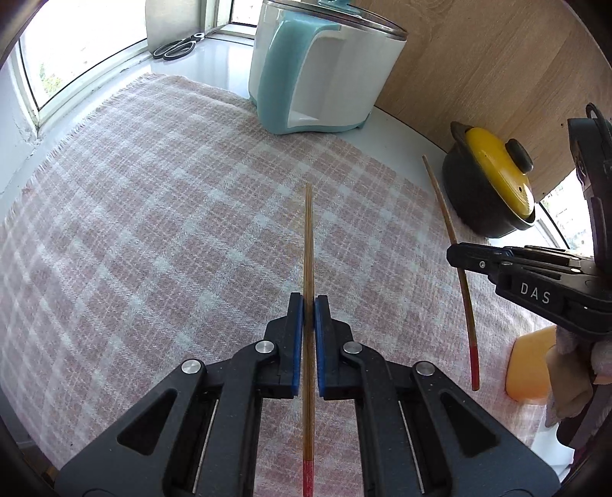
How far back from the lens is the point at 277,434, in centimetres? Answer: about 13.1 centimeters
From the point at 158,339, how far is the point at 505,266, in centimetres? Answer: about 22.7 centimeters
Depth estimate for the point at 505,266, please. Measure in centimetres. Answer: about 8.8 centimeters
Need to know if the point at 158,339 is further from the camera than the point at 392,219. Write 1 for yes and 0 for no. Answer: 0
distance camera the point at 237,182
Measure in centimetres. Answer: about 21.0 centimeters
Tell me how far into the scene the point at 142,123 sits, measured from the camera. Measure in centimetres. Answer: about 21.5 centimeters
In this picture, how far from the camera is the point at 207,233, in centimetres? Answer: about 18.4 centimeters
